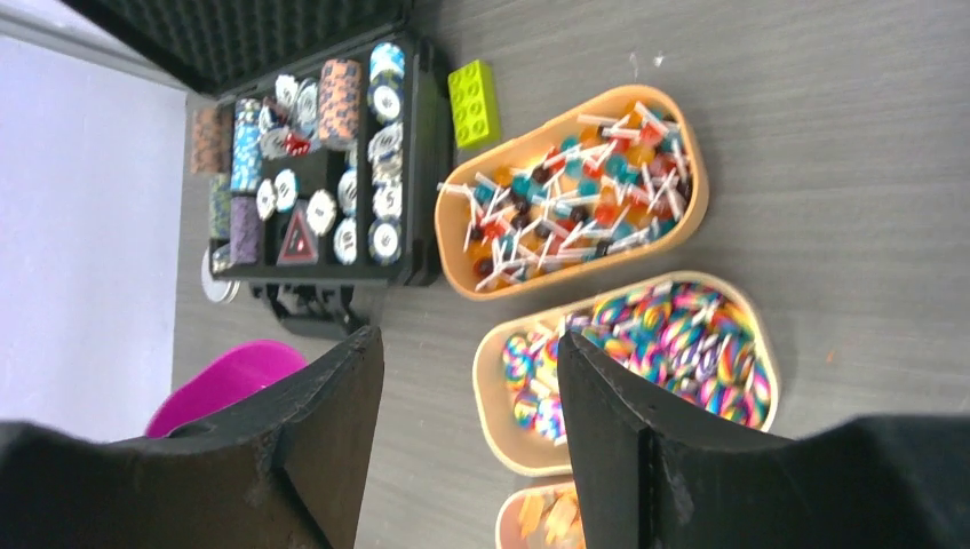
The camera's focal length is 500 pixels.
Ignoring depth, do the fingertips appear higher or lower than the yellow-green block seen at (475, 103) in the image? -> Lower
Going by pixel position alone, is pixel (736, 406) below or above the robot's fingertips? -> Below
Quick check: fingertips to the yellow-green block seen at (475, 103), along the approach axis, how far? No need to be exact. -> ~0.28 meters
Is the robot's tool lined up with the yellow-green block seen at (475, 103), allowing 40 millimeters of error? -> No
